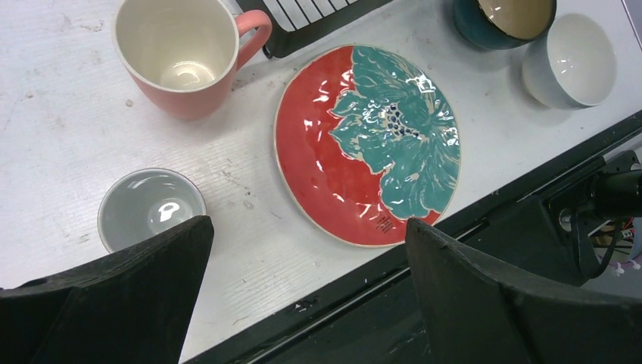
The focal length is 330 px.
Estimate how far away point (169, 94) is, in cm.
22.2
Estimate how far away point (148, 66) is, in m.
0.27
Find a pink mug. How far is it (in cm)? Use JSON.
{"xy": [177, 36], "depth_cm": 27.1}
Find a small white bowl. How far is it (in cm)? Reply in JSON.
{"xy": [569, 67], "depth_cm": 43.5}
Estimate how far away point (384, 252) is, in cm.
36.6
